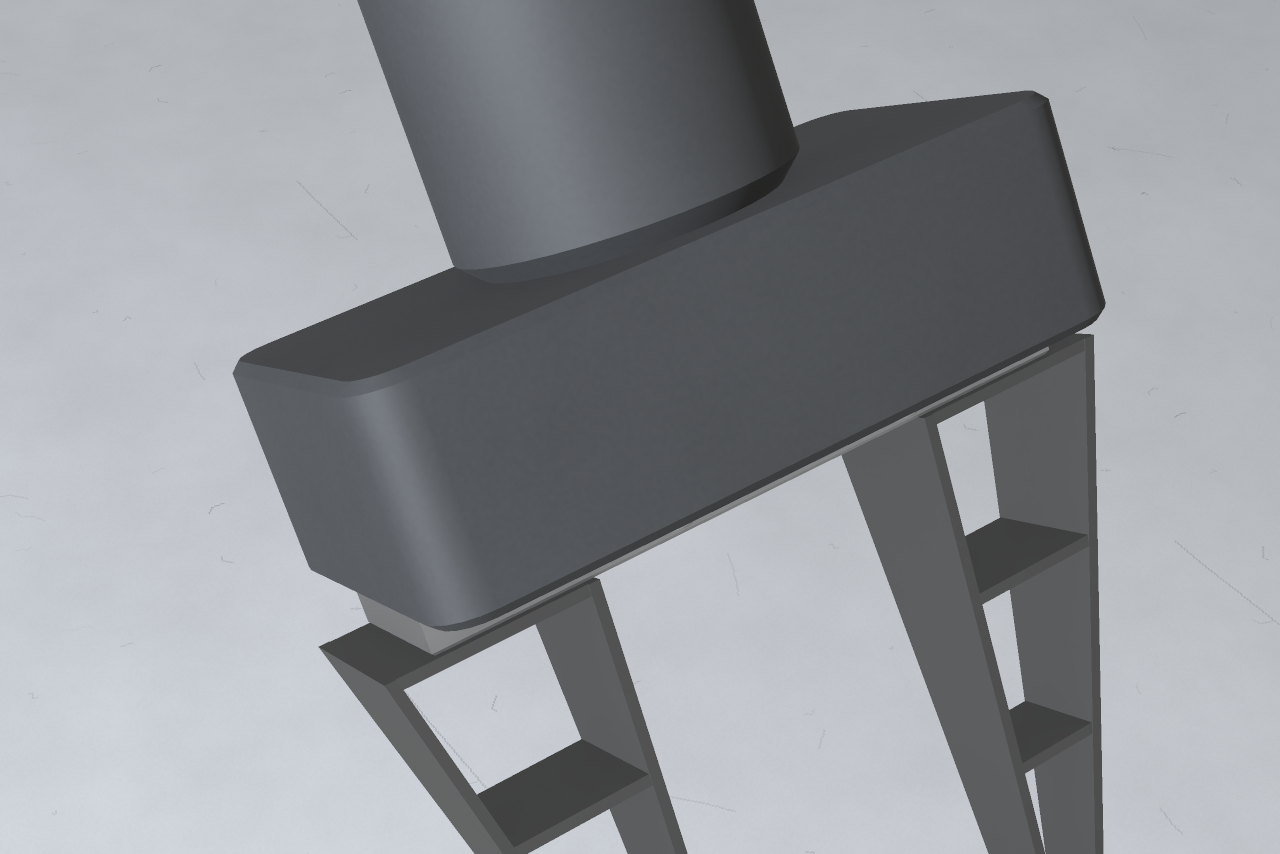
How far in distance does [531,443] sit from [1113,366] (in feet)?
1.622

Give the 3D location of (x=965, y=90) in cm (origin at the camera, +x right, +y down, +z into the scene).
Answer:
(12.9, -13.4, 79.7)

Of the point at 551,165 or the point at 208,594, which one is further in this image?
the point at 208,594

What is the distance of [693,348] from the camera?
23.2cm

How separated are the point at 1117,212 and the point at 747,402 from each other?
540mm

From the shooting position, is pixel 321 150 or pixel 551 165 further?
pixel 321 150

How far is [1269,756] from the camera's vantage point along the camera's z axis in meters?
0.573

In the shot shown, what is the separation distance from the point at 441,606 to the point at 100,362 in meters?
0.489

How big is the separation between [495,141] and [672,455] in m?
0.042

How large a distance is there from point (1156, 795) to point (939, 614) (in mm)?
308

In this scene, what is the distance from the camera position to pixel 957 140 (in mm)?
246

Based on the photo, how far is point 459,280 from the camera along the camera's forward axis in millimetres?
263

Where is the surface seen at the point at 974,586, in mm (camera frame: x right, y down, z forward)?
(46, 22, 274)

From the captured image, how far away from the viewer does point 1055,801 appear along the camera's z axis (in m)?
0.300

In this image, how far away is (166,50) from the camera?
2.662 ft

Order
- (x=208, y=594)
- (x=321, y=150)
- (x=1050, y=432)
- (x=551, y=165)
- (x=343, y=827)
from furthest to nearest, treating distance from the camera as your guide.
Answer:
(x=321, y=150) → (x=208, y=594) → (x=343, y=827) → (x=1050, y=432) → (x=551, y=165)

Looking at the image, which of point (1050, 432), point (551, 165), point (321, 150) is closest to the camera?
point (551, 165)

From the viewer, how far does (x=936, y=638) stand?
0.287 metres

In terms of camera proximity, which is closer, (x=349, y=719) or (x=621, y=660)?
(x=621, y=660)

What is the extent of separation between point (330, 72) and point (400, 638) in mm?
585

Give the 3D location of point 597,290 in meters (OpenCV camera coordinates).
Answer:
(-0.005, -0.015, 0.227)

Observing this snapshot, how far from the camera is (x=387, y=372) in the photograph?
0.217m

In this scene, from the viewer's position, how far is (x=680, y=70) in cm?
23.4
